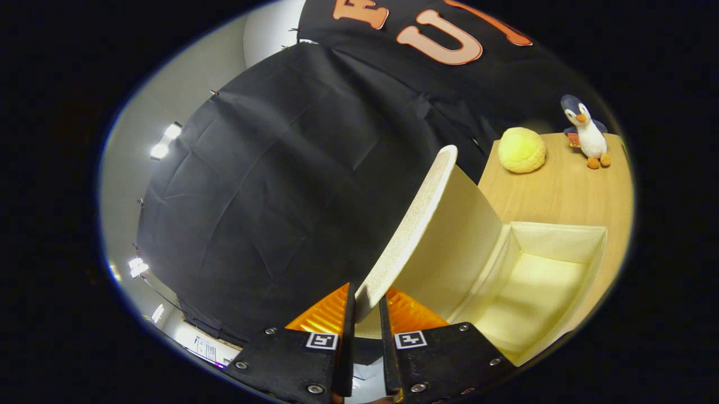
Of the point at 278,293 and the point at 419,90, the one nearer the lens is the point at 278,293.
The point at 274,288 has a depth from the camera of 26.3 inches.
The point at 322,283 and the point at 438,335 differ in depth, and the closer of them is the point at 438,335.
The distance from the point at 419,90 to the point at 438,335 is 45.4 inches.
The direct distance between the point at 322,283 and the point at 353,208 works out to 16.0 inches.
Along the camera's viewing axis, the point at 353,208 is 31.7 inches out.
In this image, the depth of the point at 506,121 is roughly 24.7 inches.
